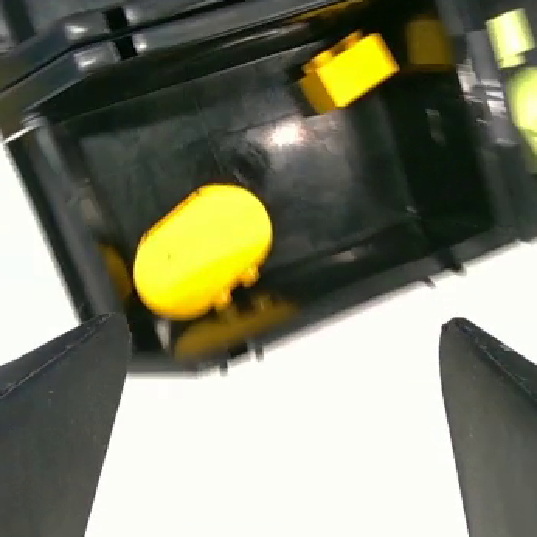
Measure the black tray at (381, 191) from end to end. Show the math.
Real span ≈ 17.4 cm
Endpoints: (48, 236), (470, 108)
Span in pixels = √((470 − 48)² + (236 − 108)²) = 441 px
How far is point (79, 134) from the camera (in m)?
0.268
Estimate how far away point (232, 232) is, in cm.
25.8
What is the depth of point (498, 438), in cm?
10.2
